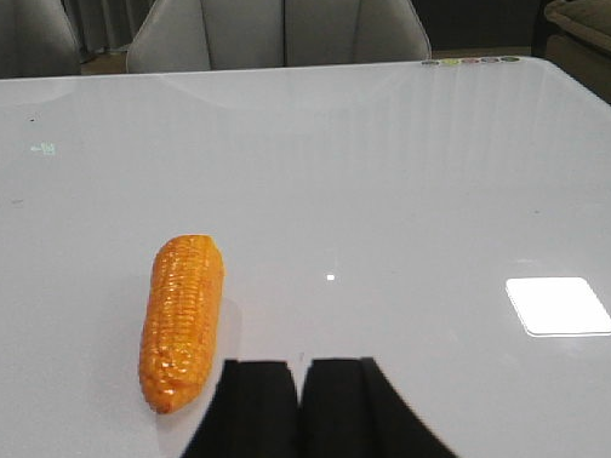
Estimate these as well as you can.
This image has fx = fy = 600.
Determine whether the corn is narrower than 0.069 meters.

Yes

